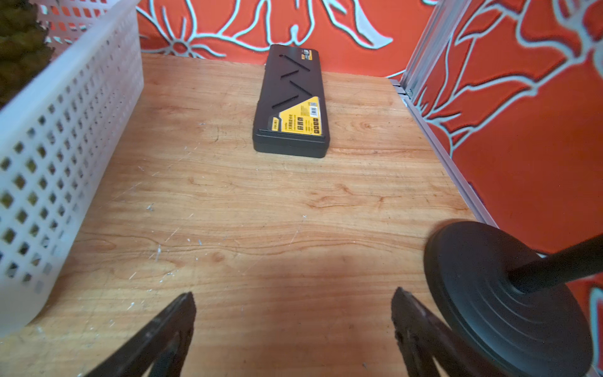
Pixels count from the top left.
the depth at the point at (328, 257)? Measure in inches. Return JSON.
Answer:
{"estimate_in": 7}
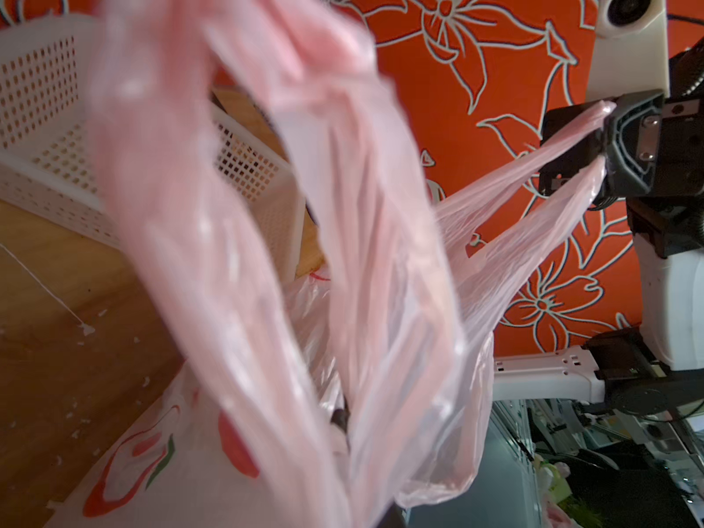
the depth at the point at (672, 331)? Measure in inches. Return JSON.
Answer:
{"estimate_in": 14}
